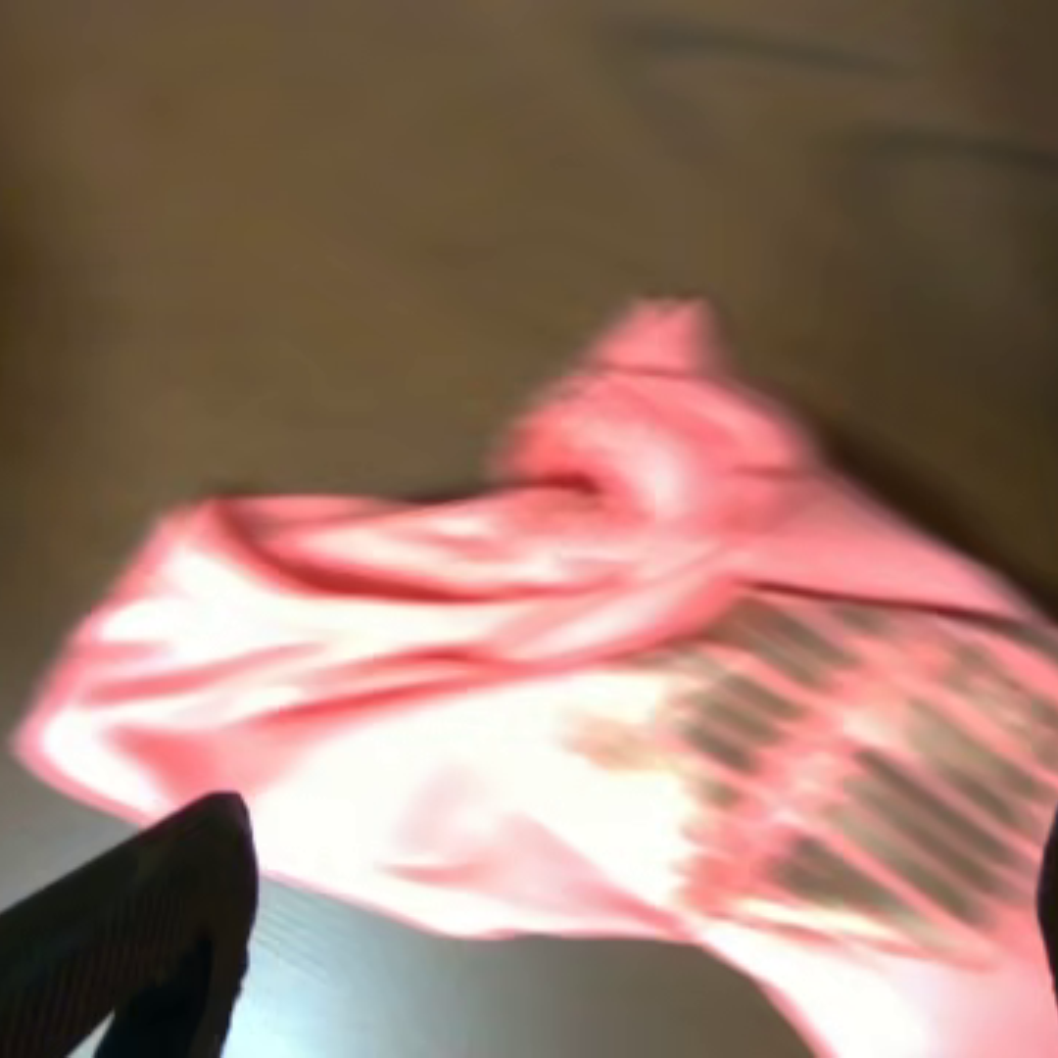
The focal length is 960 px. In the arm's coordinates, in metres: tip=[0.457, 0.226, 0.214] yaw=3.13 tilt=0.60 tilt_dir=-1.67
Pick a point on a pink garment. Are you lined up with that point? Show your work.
Pink garment: at (627, 700)
Going straight down, the gripper lands at: (609, 746)
Error right in the image ≈ 0.006 m
Error up in the image ≈ 0.015 m
Image right, in the arm's axes = (cos(yaw), sin(yaw)) = (cos(3.13), sin(3.13)) = (-1.000, 0.012)
Image up, in the arm's axes = (-sin(yaw), cos(yaw)) = (-0.012, -1.000)
Move = error right × image right + error up × image up = 0.006 × (-1.000, 0.012) + 0.015 × (-0.012, -1.000) = (-0.006, -0.015) m
New position = tip + move = (0.457, 0.226) + (-0.006, -0.015) = (0.451, 0.211) m
Length of the move = √((-0.006)² + (-0.015)²) = 0.016 m
Lined up (within 0.02 m)? 0.016 < 0.02, so yes
